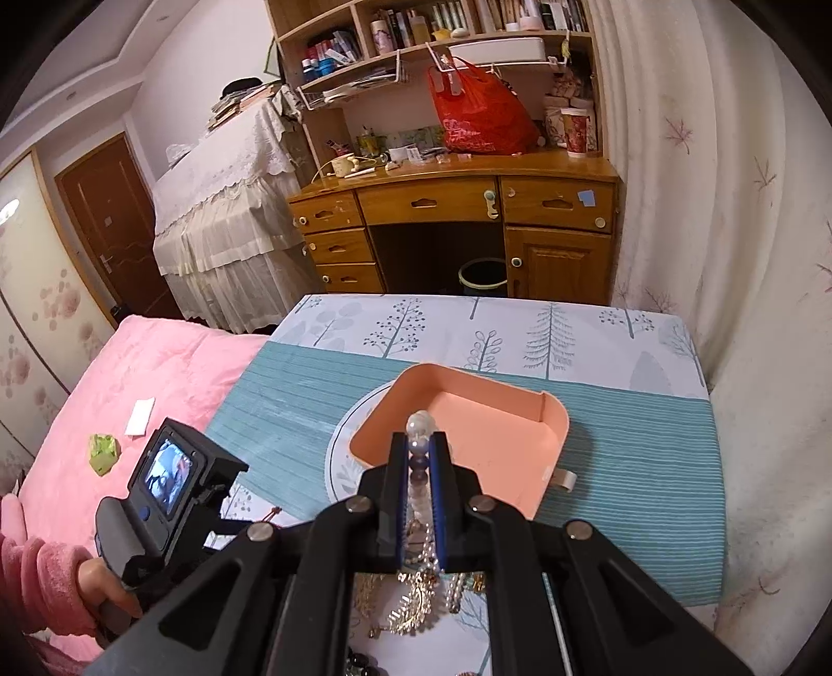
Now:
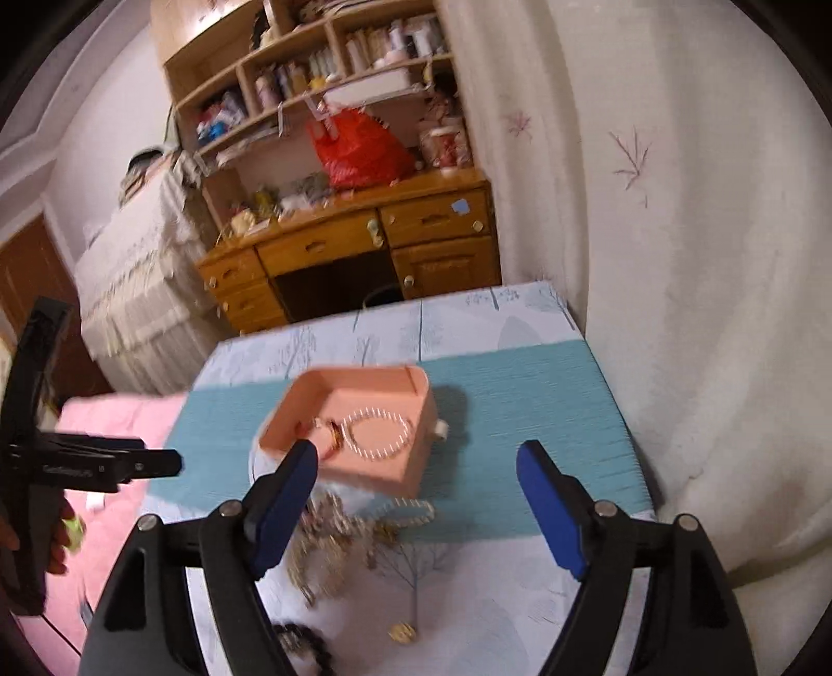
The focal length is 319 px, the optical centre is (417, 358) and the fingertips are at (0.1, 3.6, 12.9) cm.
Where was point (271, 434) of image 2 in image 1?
[367, 430]
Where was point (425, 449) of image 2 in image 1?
[542, 493]
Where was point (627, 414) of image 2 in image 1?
[730, 500]
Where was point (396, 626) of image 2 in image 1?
[461, 674]
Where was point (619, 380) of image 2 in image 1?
[735, 463]
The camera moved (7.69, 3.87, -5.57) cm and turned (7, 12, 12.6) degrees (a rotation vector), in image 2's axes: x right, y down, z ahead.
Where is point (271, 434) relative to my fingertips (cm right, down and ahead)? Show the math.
In image 1: (367, 430)
Lens distortion: small
Corrected for the turn = (367, 430) rotated by (-7, -12, -12.6) degrees = (316, 495)
Parallax in y = 495 - 434 = 61 px
Pixels from centre = 495 - 358 = 137 px
Depth = (focal length * move down - pixels from centre * move ahead) / parallax = (319 * 3.87 - 137 * (-5.57)) / 61 = (1234.53 - (-763.09)) / 61 = 1997.62 / 61 = 32.7 cm
Right of the camera ~ -16.5 cm
Down from the camera ~ 8.6 cm
Offset = (right, down, depth) - fingertips = (-16.5, 8.6, 32.7) - (0.1, 3.6, 12.9) = (-16.6, 5.0, 19.8) cm
If I closed now, would that point be between the fingertips? no
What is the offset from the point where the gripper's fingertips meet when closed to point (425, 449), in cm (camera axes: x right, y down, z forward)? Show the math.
In image 1: (542, 493)
Lens distortion: too large to triangulate
Estimated depth ~ 30.0 cm
Right of the camera ~ 0.8 cm
Down from the camera ~ 8.8 cm
Offset = (right, down, depth) - fingertips = (0.8, 8.8, 30.0) - (0.1, 3.6, 12.9) = (0.7, 5.2, 17.1) cm
If I closed now, would that point be between the fingertips? no
